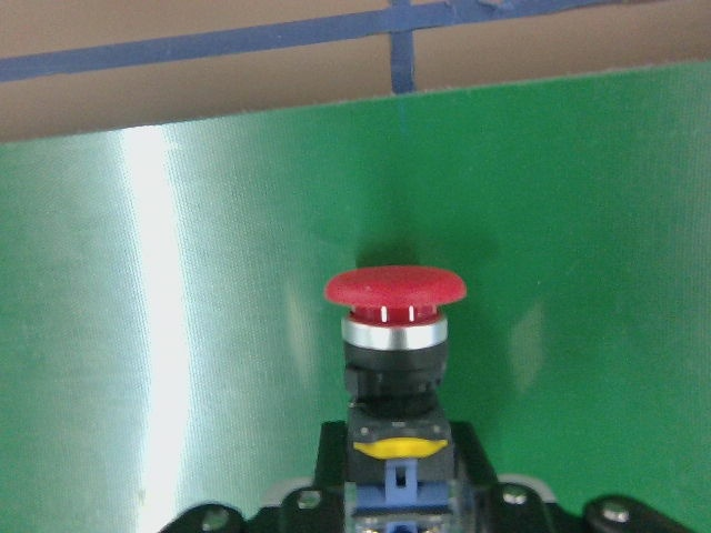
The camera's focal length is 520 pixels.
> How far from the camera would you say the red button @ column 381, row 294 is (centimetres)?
It's roughly 13.9 centimetres from the lens.
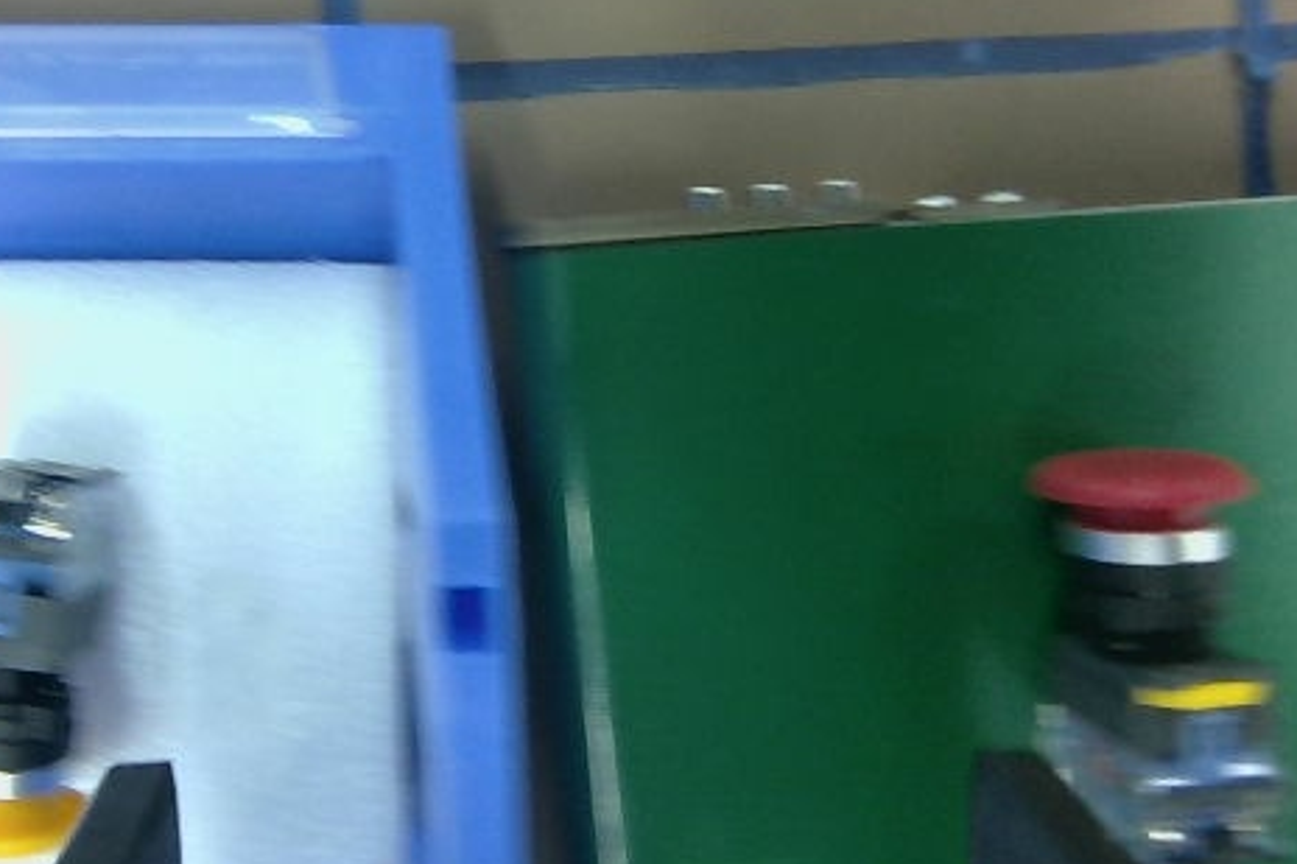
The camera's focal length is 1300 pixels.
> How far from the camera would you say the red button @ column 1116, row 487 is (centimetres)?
It's roughly 26.2 centimetres from the lens.
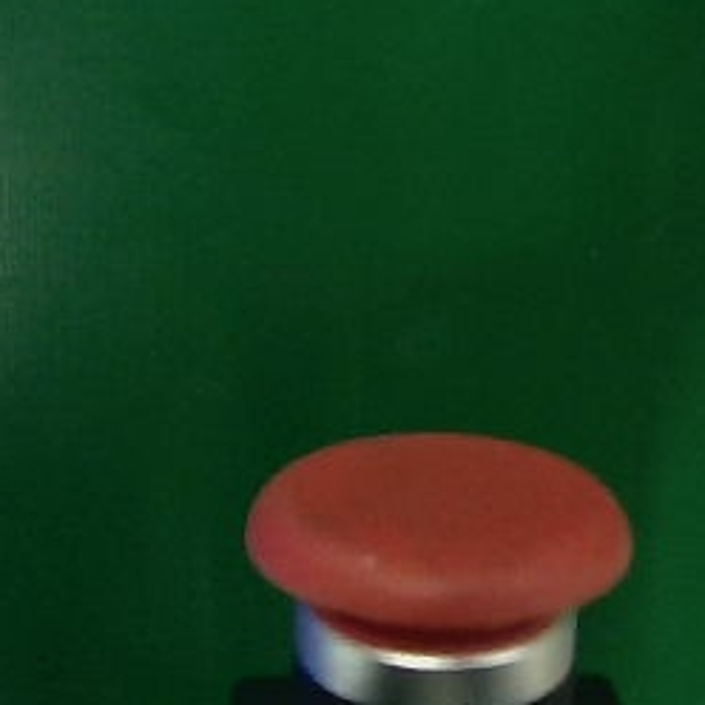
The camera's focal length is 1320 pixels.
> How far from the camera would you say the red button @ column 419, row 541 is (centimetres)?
It's roughly 13.4 centimetres from the lens.
